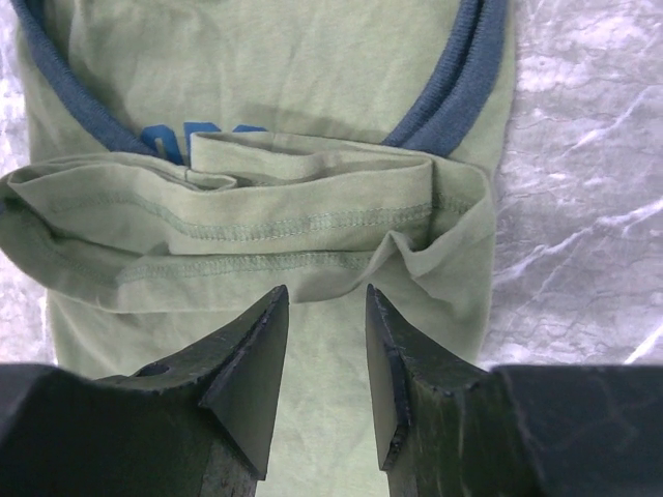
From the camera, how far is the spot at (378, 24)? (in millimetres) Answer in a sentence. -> The distance between the lens and the spot at (378, 24) is 158 millimetres.
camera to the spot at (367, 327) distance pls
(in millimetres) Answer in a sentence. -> Measured from the camera, the spot at (367, 327) is 145 millimetres away.
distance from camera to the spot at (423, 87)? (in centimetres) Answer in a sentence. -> Measured from the camera, the spot at (423, 87) is 15.9 centimetres away.
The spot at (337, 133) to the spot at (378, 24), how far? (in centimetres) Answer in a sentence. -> The vector from the spot at (337, 133) to the spot at (378, 24) has a length of 4.5 centimetres.
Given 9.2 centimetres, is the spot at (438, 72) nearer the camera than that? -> no
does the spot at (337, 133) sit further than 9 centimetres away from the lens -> yes
